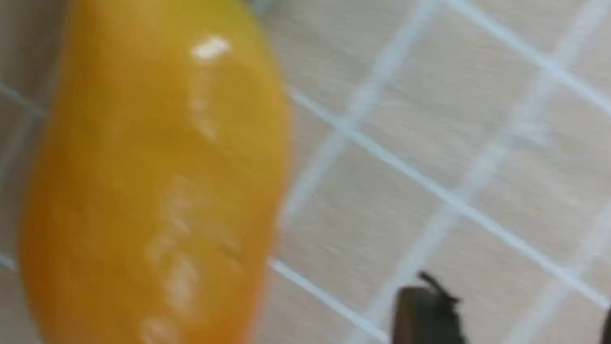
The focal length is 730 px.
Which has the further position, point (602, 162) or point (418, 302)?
point (602, 162)

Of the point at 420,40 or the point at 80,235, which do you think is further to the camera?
the point at 420,40

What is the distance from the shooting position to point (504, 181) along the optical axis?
220mm

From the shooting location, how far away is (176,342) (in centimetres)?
17.2

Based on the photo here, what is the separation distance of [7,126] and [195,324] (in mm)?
92

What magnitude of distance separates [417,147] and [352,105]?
2.3 cm

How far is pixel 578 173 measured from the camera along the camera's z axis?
220mm

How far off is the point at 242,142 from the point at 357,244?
6.6 centimetres

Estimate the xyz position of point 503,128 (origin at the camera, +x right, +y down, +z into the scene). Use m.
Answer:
(0.057, -0.013, 0.218)

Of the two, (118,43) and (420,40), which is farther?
(420,40)

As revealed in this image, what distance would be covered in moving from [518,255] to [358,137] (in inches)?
2.30

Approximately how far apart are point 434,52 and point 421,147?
2.8 centimetres

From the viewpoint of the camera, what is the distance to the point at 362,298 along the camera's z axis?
0.739ft

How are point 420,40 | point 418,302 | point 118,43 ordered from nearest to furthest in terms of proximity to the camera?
point 418,302 < point 118,43 < point 420,40

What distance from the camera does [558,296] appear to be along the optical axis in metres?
0.23

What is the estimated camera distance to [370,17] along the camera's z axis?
0.700 feet

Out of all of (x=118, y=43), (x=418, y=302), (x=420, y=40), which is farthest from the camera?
(x=420, y=40)

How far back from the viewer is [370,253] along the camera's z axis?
0.732ft

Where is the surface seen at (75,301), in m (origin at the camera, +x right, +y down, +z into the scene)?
(-0.054, 0.030, 0.168)

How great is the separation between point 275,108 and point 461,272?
0.08 metres

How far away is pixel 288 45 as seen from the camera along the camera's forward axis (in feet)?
0.70

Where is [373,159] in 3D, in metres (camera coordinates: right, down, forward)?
(0.020, -0.004, 0.219)

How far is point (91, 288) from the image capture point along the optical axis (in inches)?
6.57
